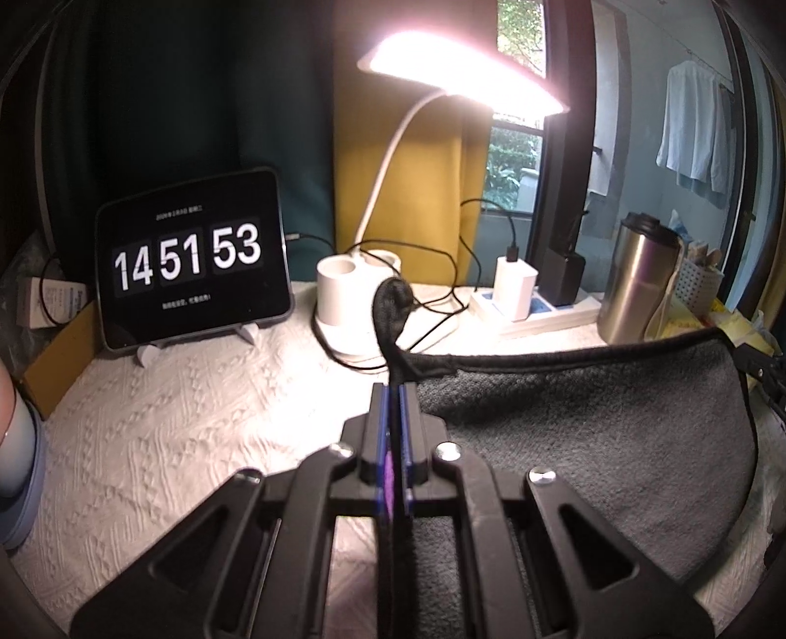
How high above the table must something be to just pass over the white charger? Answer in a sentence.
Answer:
The top of the white charger is 0.079 m above the table.
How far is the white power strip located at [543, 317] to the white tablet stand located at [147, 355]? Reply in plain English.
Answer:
Straight-line distance, the white power strip located at [543, 317] to the white tablet stand located at [147, 355]: 0.460 m.
